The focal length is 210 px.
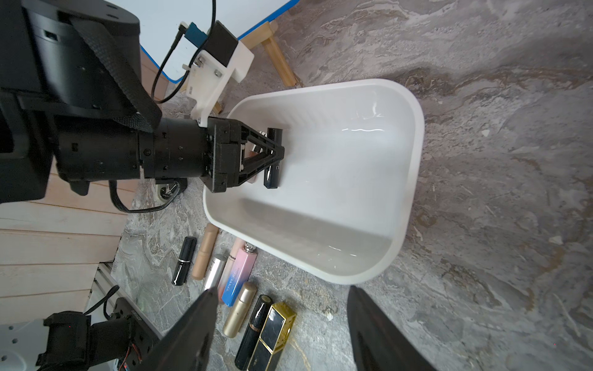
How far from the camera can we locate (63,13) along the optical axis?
0.11 m

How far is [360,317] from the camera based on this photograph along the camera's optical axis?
81 millimetres

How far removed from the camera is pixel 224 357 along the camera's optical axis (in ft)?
0.92

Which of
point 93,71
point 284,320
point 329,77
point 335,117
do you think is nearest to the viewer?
point 93,71

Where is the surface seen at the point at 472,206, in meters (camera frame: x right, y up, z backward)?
(0.157, -0.018, -0.173)

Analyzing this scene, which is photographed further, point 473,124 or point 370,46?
point 370,46

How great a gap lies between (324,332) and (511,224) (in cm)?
18.4

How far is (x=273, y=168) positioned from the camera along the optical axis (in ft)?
0.93

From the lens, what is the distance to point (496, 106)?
0.590ft

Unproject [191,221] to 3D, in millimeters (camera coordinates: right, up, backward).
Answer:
(-181, -70, -401)

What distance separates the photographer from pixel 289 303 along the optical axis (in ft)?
0.80

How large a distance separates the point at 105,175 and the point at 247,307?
0.21 meters

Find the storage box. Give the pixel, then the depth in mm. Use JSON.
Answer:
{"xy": [414, 179], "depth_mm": 146}

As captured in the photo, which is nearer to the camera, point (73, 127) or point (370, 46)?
point (73, 127)

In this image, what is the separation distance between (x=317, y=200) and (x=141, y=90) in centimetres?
19.6

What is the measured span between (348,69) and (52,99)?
28.9 cm

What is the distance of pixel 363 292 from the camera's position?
0.09 metres

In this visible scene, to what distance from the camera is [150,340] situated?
1.189ft
